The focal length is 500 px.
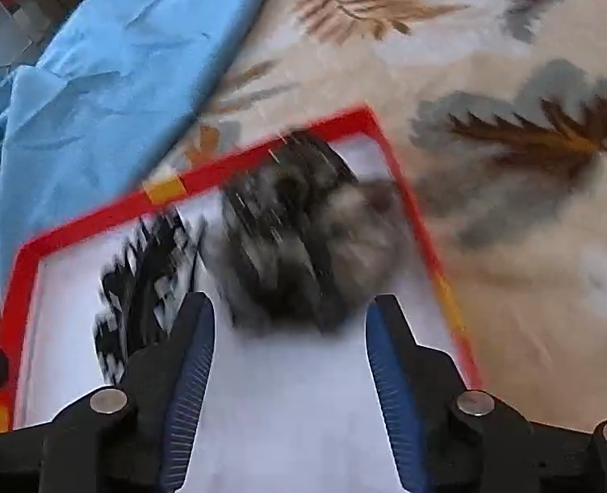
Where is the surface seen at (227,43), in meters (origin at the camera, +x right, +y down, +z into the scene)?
(-0.067, -0.176, 0.406)

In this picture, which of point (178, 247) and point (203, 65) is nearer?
point (178, 247)

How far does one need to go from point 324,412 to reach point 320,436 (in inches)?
0.42

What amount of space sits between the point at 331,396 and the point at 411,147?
150mm

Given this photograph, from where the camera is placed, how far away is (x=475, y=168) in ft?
0.832

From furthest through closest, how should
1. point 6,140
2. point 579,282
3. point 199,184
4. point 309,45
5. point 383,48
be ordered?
point 6,140 > point 309,45 > point 383,48 > point 199,184 > point 579,282

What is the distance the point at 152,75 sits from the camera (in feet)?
1.427

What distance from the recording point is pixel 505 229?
8.92 inches

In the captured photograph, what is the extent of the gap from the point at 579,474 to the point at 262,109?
32.4cm

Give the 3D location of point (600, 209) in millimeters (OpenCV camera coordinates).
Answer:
(142, -13, 207)

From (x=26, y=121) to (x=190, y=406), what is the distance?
1.475 feet

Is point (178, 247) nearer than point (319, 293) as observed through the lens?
No

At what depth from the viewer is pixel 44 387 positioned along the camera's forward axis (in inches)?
10.65

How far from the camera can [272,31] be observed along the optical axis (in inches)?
16.09

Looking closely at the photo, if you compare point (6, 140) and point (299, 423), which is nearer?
point (299, 423)

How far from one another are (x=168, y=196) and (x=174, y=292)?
85 mm

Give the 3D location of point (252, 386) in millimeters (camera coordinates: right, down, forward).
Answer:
(-23, 65, 225)

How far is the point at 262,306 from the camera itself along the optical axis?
8.49 inches

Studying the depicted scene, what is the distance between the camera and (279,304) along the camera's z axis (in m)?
0.214

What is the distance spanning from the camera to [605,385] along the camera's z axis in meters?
0.169

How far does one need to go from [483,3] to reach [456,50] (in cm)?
6.2

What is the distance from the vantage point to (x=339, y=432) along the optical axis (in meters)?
0.199

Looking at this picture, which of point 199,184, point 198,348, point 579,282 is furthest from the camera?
point 199,184
